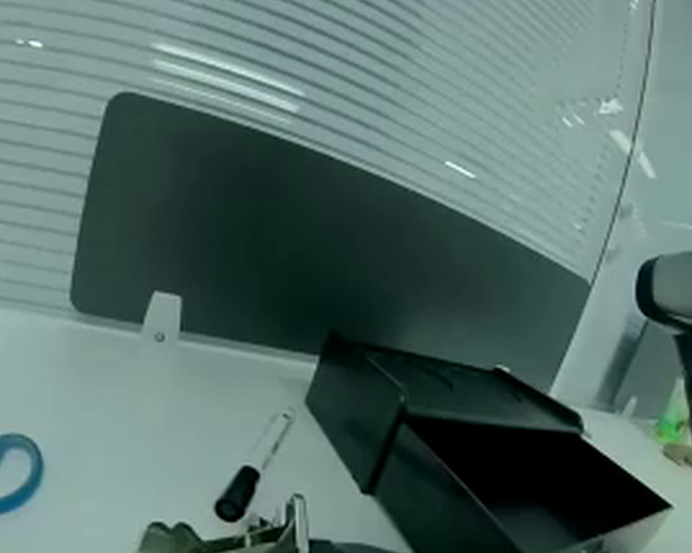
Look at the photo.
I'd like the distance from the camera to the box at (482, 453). 11.3 in
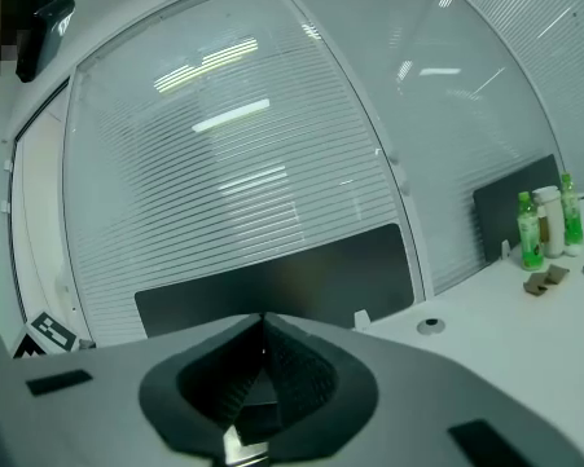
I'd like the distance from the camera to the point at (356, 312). 19.6 in
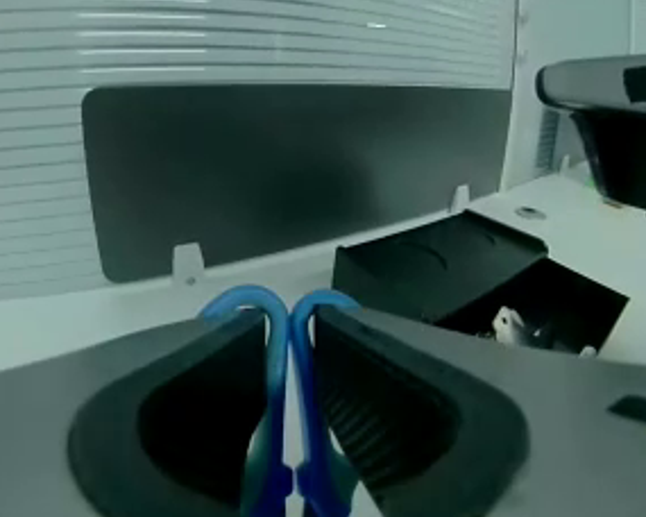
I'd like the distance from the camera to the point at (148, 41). 11.5 in
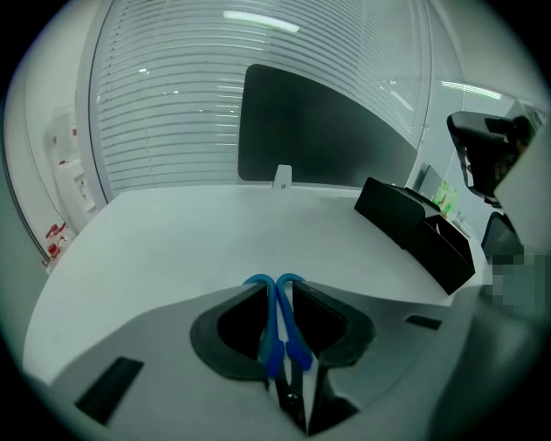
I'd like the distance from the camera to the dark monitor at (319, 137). 10.5 in
